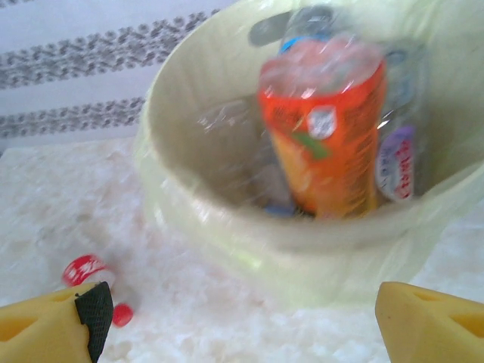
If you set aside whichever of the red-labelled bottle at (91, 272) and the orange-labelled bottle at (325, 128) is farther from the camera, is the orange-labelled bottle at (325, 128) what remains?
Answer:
Yes
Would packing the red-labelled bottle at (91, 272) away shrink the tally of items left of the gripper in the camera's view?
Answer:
Yes
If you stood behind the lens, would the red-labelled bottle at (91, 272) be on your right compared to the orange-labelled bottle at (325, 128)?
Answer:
No
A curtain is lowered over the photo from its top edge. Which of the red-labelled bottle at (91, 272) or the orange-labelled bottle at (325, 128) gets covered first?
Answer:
The orange-labelled bottle
